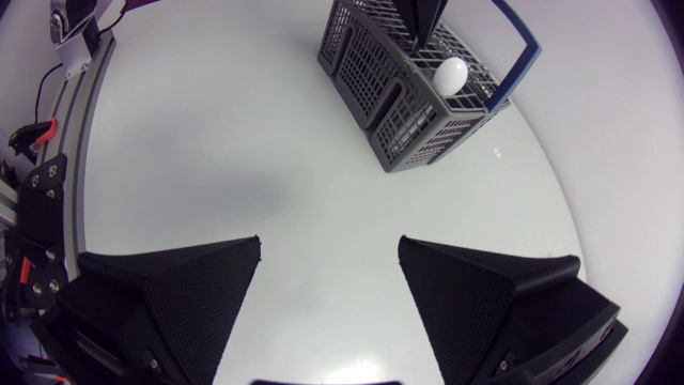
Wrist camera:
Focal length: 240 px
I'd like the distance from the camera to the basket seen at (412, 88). 0.200 metres
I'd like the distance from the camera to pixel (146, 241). 0.175 metres
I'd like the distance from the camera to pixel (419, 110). 0.203 metres
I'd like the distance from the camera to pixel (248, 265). 0.092 metres
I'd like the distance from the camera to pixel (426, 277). 0.080 metres
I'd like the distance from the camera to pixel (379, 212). 0.254 metres
